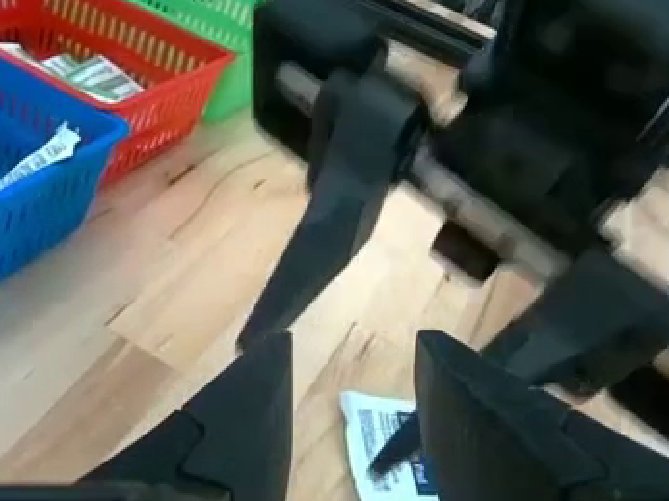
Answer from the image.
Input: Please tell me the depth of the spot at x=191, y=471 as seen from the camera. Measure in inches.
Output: 2.3
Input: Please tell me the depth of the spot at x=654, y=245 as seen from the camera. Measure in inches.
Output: 18.0
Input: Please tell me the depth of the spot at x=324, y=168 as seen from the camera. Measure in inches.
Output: 7.1
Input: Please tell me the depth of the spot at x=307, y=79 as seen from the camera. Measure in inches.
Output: 7.4
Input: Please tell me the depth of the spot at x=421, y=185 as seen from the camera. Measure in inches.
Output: 7.7
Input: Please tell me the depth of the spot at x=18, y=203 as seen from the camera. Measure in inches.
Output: 8.5
